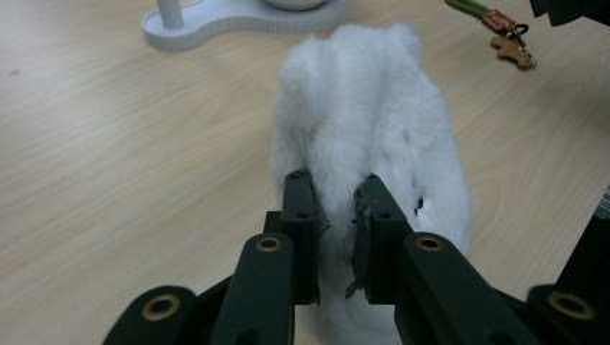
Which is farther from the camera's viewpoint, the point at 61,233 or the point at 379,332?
the point at 61,233

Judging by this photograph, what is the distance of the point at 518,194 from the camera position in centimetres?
22.9

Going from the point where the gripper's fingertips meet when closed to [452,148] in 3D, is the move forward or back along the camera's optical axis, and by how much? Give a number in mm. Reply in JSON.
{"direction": "forward", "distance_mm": 47}

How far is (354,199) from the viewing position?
96 mm

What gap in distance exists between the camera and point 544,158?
0.26m

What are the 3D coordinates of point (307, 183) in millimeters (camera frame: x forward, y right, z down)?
(98, 1, 3)

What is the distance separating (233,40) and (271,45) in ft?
0.12

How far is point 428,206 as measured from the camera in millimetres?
135

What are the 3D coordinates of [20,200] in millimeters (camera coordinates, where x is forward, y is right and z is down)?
(189, -174, 17)

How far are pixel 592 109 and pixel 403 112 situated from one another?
29.1cm

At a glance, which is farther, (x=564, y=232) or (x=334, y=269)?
(x=564, y=232)

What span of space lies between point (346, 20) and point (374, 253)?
1.148 ft

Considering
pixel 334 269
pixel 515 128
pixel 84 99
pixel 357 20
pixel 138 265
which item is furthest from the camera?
pixel 357 20

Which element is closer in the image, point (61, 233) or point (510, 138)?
point (61, 233)

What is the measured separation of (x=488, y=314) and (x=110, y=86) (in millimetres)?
299

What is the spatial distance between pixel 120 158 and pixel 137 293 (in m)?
0.10

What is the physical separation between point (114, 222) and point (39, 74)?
0.17 meters

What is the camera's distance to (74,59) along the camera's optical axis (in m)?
0.28

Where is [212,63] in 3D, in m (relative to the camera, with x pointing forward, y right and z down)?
(0.290, -0.086, -0.102)

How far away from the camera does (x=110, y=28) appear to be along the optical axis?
1.019 feet

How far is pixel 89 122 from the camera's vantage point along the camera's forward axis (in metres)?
0.23

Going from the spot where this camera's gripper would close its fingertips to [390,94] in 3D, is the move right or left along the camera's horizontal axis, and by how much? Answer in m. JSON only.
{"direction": "right", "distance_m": 0.027}

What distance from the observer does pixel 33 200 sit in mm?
190

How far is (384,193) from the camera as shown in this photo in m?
0.09

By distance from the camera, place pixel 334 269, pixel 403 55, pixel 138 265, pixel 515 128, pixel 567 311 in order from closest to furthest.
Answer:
1. pixel 567 311
2. pixel 334 269
3. pixel 403 55
4. pixel 138 265
5. pixel 515 128

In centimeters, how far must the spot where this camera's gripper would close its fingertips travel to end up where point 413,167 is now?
4.3

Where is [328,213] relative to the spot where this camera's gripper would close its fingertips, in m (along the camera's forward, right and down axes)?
(-0.018, -0.002, 0.005)
